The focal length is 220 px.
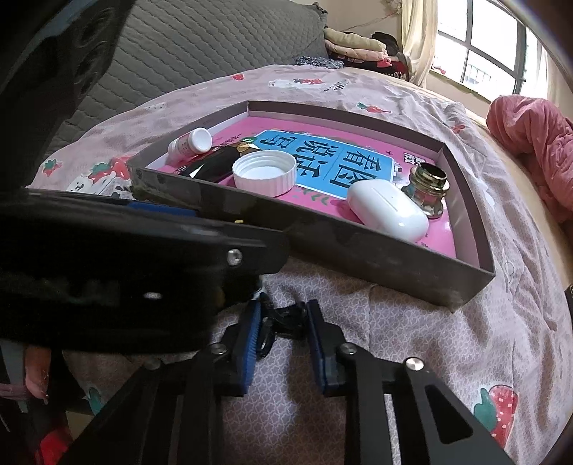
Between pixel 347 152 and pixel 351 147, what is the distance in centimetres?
1.8

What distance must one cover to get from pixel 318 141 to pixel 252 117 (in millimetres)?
140

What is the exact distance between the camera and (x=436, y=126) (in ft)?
1.17

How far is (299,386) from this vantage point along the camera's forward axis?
0.294 feet

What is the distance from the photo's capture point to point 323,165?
0.634 feet

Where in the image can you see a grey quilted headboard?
(201, 39)

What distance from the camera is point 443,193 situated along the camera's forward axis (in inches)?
5.26

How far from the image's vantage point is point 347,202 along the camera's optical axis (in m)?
0.16

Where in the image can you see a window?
[491,54]

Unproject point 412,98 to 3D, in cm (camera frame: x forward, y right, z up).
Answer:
(43.0, 36.1, 43.1)

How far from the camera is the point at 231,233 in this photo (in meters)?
0.07

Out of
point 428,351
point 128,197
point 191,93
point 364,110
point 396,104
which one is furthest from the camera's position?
point 191,93

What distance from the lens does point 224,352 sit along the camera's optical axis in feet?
0.24

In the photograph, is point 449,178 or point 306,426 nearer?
point 306,426

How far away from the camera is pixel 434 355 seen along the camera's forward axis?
0.297 ft

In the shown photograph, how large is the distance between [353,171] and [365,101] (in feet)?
1.18

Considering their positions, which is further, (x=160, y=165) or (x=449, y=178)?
(x=160, y=165)

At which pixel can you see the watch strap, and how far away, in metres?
(283, 320), 0.107 metres

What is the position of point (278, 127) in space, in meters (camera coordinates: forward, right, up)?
(0.266, -0.008, 0.167)

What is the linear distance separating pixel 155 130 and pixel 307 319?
0.38 m
